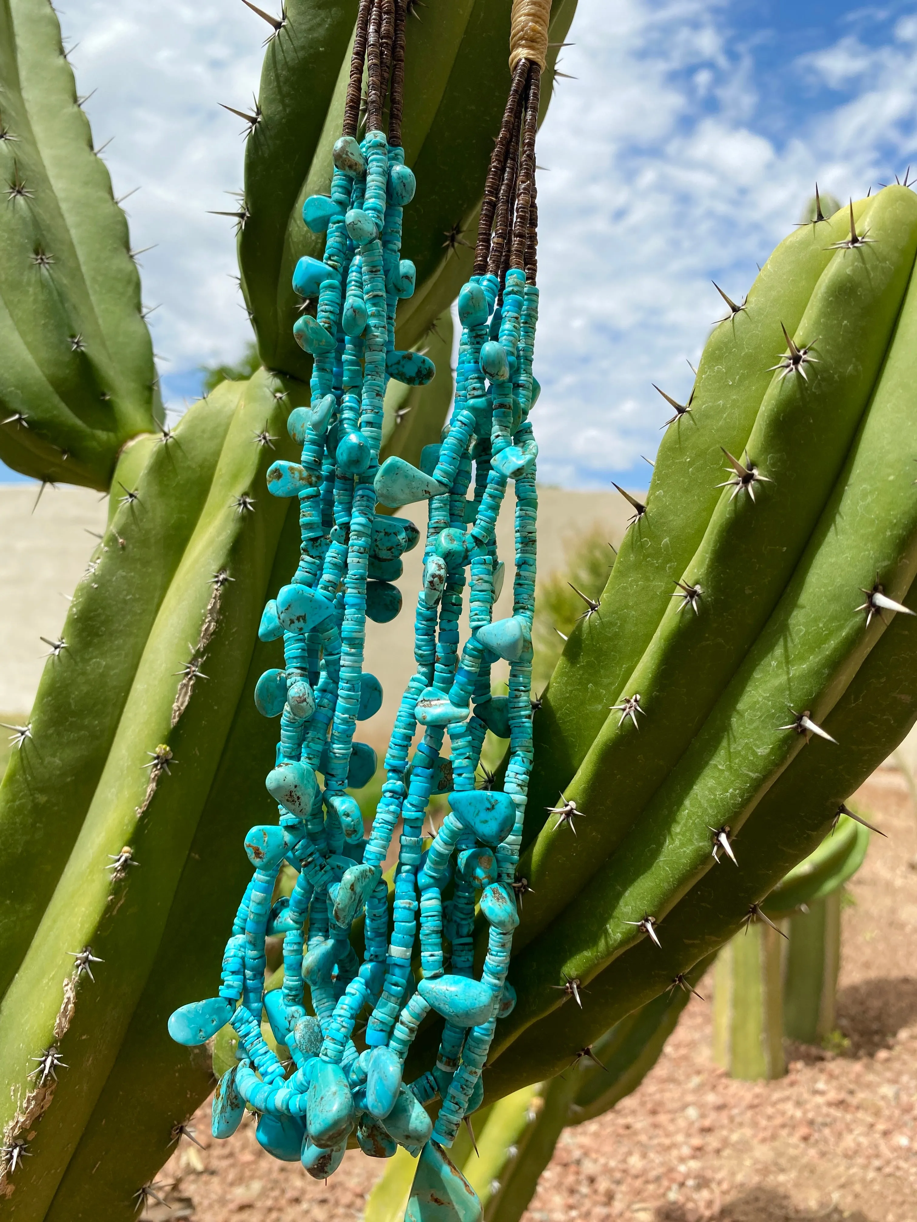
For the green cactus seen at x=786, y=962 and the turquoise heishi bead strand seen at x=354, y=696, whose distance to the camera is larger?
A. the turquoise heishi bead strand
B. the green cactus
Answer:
B
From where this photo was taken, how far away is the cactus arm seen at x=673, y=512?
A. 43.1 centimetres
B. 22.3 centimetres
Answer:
A
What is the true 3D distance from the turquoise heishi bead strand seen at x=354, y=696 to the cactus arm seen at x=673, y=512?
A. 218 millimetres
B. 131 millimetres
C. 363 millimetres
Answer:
B
